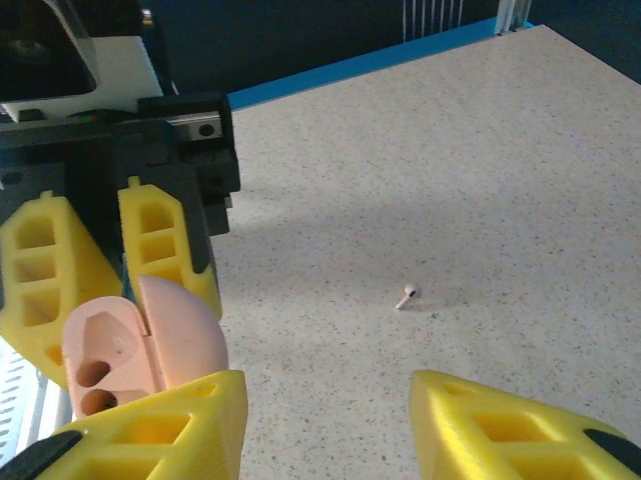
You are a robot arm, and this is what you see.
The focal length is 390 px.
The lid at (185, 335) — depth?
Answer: 10.3 cm.
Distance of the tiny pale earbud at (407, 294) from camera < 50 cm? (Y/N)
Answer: Y.
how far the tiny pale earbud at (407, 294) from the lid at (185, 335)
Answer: 31.5 cm.
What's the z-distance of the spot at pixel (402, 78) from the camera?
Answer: 64.9 cm.
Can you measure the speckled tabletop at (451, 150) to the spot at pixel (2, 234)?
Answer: 50.3 cm.
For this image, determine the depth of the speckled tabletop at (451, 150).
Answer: 52.4 cm.
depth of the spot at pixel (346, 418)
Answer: 33.6 cm.
